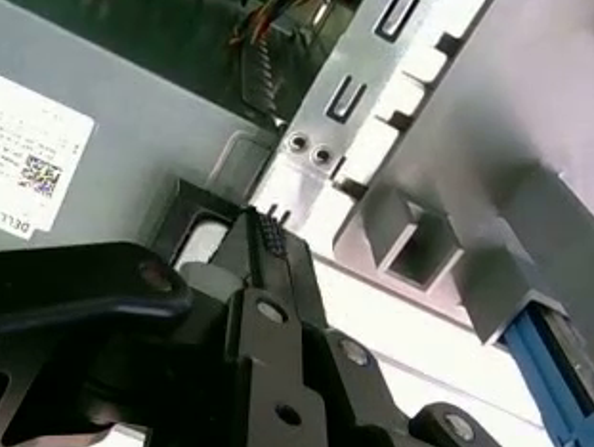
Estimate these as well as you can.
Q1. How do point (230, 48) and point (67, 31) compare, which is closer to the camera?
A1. point (67, 31)

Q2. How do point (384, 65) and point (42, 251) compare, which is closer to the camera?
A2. point (42, 251)

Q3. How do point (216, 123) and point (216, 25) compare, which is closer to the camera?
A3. point (216, 123)

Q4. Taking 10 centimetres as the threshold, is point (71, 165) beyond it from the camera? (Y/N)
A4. Y

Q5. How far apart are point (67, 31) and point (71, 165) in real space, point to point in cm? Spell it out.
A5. four centimetres

